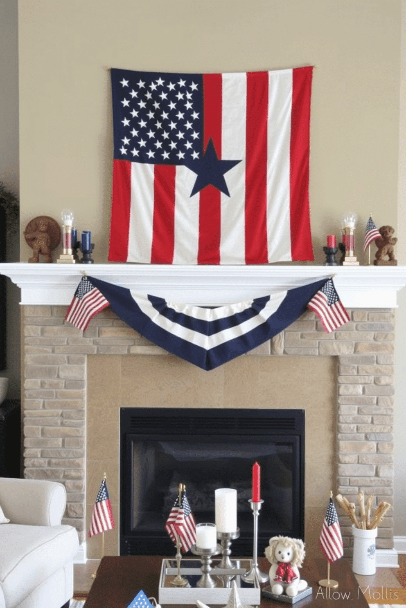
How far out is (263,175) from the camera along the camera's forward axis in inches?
162

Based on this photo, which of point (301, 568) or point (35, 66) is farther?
point (35, 66)

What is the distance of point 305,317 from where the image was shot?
162 inches

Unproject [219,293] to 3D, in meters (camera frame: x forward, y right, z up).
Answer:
(4.10, 0.09, 0.06)

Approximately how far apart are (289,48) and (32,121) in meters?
1.49

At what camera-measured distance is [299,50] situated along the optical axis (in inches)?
161

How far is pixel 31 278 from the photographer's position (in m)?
4.09

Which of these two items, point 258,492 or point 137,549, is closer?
point 258,492

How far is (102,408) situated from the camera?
13.7 feet

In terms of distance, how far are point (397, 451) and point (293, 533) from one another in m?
0.85

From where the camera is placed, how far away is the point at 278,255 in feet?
13.5

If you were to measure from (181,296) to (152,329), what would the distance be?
26 cm

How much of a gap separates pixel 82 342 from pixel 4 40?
80.3 inches

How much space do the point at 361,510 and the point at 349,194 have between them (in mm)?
1725

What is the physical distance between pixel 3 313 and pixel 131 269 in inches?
44.9

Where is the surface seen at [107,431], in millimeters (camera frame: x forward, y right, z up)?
(4184, -541, -721)

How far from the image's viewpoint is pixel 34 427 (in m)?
4.14

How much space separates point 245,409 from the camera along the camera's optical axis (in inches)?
164

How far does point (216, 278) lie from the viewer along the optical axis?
13.2ft

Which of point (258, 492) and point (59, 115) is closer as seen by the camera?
point (258, 492)

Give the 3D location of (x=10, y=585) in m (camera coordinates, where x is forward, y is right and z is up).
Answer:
(2.93, -0.76, -1.11)
